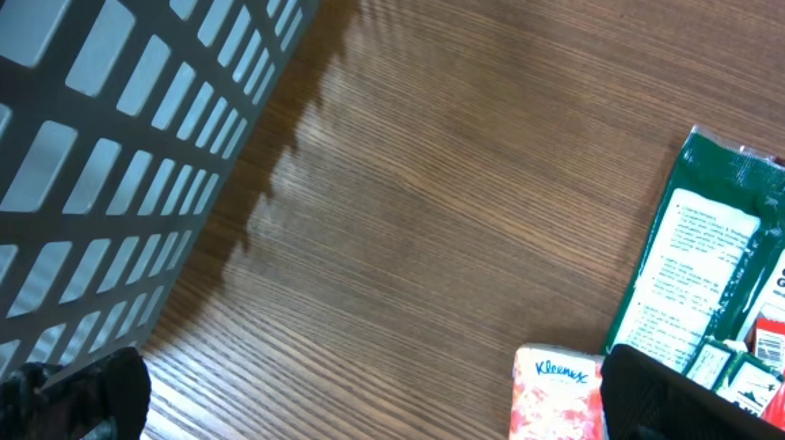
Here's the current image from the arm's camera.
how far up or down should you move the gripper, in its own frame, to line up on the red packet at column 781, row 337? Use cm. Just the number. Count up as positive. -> -11.2
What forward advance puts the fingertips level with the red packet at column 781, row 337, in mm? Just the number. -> 137
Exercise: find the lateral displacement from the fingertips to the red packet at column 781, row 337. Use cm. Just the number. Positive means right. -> 24.8
